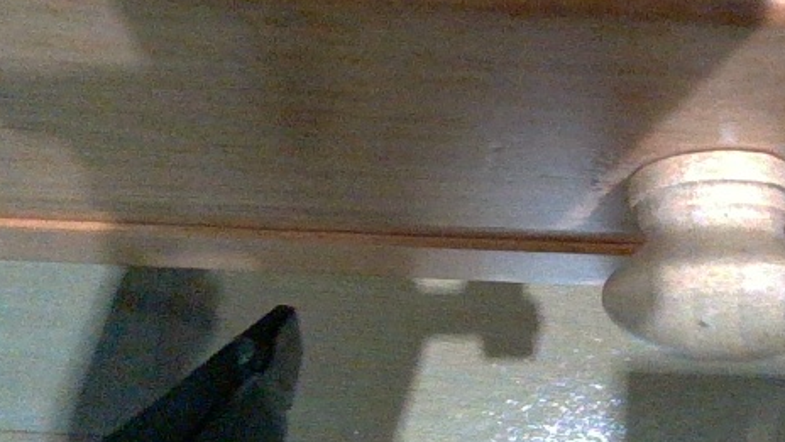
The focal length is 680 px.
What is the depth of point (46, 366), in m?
0.45
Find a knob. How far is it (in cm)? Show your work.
Location: (724, 258)
Edges: (725, 148), (725, 359)
Span in pixels = 359 - 148 = 211 px
True span ~ 2.7 cm
Distance = focal length * true span / span in pixels = 680 * 2.7 / 211 = 8.7 cm
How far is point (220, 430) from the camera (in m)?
0.08
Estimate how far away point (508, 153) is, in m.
0.09
